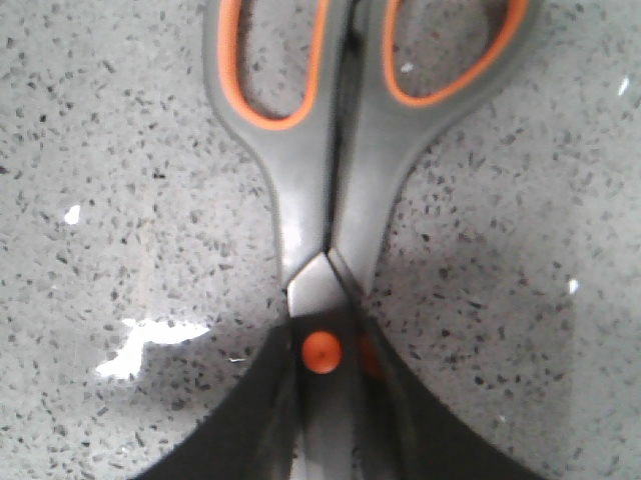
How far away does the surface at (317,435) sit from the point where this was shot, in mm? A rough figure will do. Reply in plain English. I'd estimate 113 mm.
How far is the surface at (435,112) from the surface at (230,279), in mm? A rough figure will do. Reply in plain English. Approximately 63 mm.
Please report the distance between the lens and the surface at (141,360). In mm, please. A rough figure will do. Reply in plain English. Estimated at 125 mm.
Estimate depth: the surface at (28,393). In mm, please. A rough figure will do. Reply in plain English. Its depth is about 126 mm.
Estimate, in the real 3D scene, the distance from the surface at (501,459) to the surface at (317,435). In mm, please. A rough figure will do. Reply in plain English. 57 mm
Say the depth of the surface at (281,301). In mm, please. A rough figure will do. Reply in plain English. Estimated at 124 mm.
